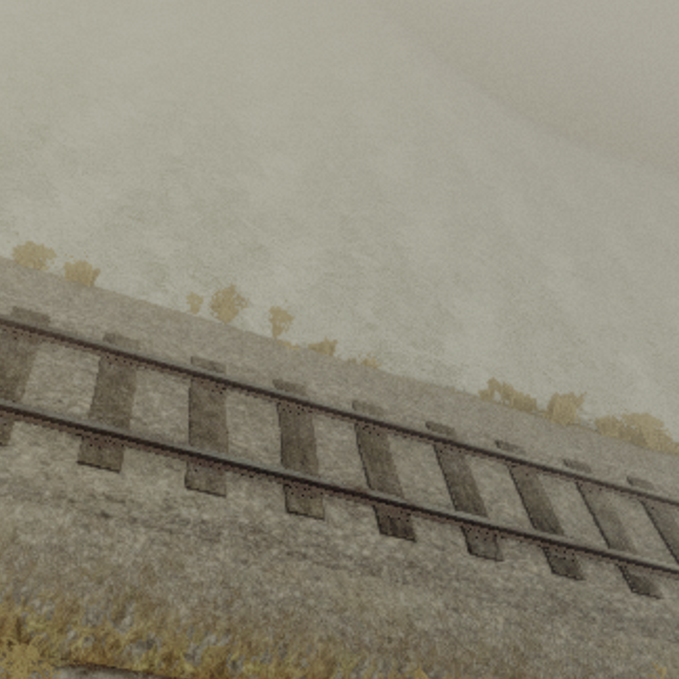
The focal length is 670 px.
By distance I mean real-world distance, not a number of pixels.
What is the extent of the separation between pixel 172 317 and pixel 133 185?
18.9 feet

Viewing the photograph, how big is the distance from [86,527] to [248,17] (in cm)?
3222

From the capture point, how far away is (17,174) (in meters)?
13.7

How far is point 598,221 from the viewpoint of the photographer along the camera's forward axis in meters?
30.1

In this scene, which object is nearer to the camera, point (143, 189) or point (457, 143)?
point (143, 189)

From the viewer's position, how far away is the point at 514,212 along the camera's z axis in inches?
1030

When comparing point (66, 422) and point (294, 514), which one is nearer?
point (66, 422)

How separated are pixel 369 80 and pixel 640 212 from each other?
1437 centimetres

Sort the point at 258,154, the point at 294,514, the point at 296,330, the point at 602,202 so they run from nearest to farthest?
the point at 294,514 < the point at 296,330 < the point at 258,154 < the point at 602,202

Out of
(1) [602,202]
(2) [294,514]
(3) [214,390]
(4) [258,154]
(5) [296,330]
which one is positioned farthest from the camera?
(1) [602,202]

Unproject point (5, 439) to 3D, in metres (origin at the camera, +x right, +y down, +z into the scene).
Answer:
(-4.09, 1.21, 7.81)

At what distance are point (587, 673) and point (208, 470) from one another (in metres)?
5.68

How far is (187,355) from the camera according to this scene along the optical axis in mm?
10561

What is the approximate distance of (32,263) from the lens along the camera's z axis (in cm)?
1069

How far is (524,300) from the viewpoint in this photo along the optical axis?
66.8 feet

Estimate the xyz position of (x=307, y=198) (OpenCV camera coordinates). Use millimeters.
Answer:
(-1013, -4172, 19296)

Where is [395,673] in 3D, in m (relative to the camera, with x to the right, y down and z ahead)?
(0.57, 3.97, 8.82)

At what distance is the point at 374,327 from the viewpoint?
1553 cm

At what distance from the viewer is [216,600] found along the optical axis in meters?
8.04

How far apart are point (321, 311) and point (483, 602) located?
6.95 metres

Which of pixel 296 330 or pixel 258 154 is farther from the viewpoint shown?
pixel 258 154

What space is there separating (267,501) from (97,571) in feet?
8.05
